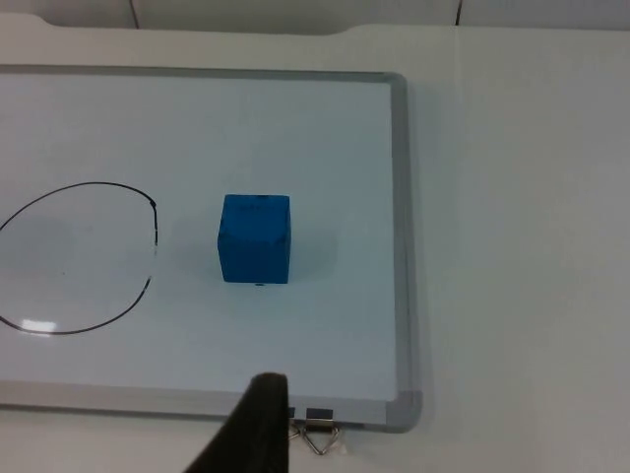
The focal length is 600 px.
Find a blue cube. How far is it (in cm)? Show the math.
Pixel: (254, 232)
Edge pixels: (253, 282), (255, 195)
Size in the image = sqrt((255 - 253)^2 + (282 - 195)^2) = 87 px
Actual size: about 6.7 cm
Depth = focal length * actual size / size in the image = 600 * 6.7 / 87 = 46.2 cm
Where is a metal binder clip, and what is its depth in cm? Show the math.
Pixel: (318, 418)
Edge pixels: (302, 432), (339, 432)
Size in the image = 339 - 302 = 37 px
Actual size: about 2.4 cm
Depth = focal length * actual size / size in the image = 600 * 2.4 / 37 = 38.9 cm
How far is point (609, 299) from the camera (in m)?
0.454
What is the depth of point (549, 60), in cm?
65.2
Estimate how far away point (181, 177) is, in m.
0.545
